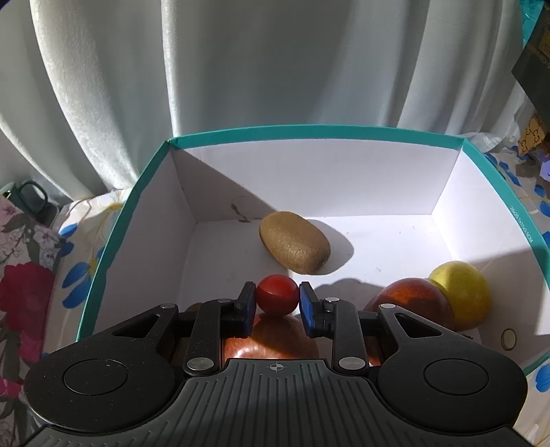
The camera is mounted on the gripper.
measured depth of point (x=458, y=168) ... 207 mm
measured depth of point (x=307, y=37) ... 242 mm
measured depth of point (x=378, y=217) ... 270 mm
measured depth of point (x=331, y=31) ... 242 mm
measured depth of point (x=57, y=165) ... 267 mm
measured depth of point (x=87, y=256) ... 254 mm
